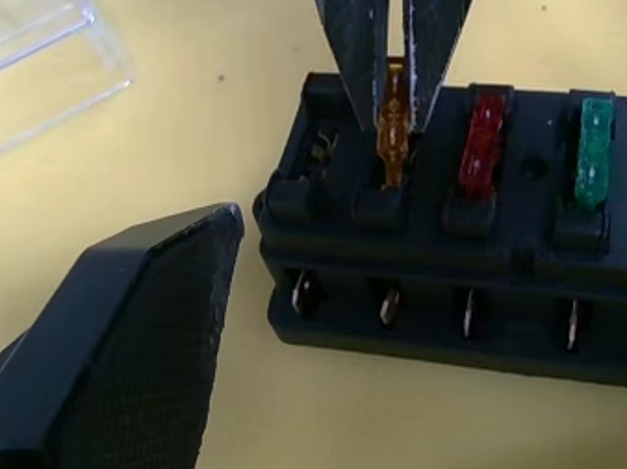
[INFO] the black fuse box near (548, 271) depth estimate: 113 mm
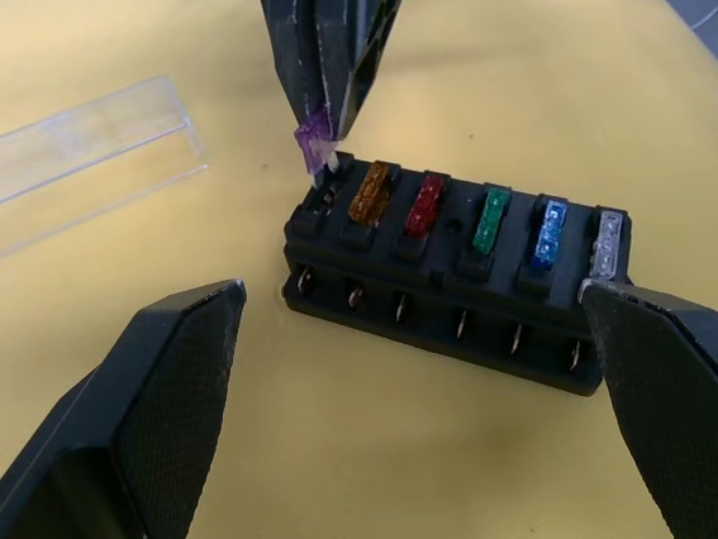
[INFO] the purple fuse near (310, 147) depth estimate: 131 mm
